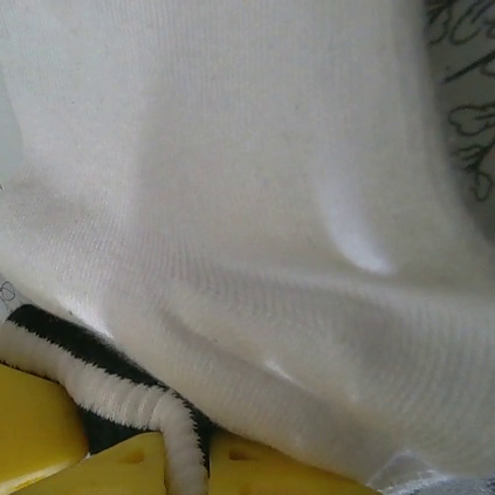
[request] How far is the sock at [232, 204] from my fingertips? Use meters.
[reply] Estimated at 0.053 m.
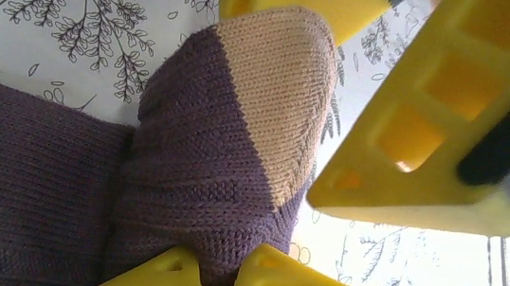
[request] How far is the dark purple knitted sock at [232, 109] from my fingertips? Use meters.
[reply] Estimated at 0.041 m.
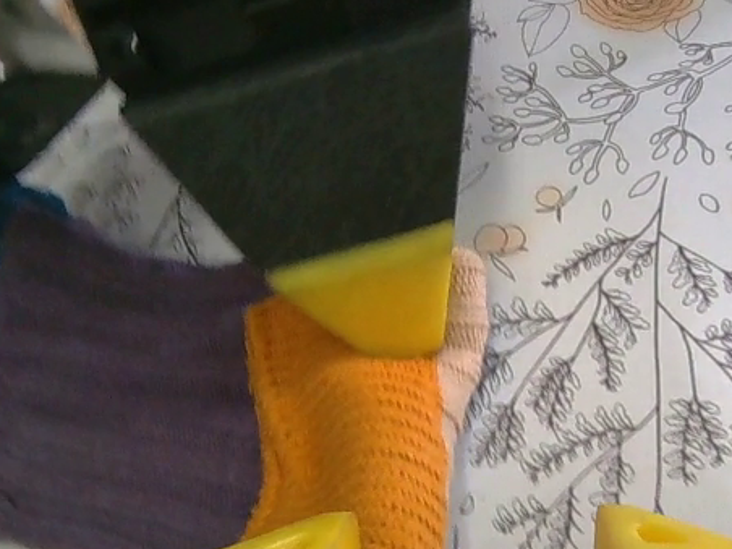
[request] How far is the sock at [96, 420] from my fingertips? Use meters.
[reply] Estimated at 0.109 m.
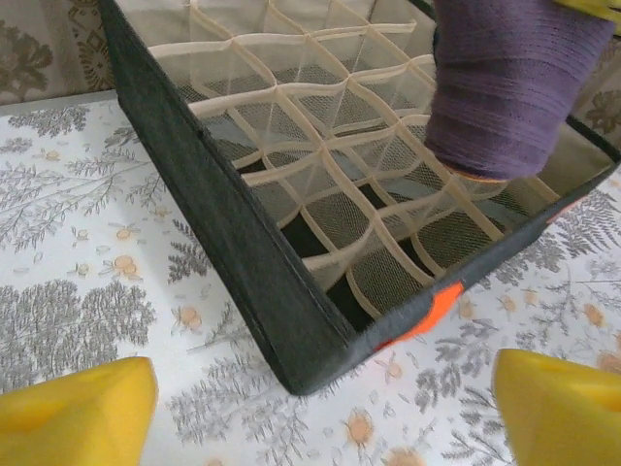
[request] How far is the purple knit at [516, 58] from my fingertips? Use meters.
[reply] Estimated at 0.121 m.
